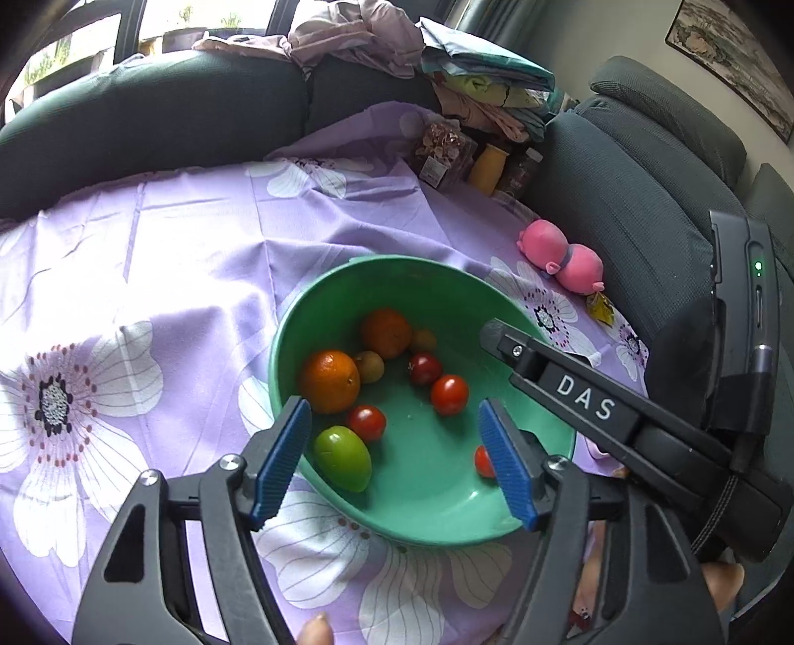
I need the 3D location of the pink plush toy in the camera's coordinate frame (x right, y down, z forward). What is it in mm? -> (307, -104, 460)
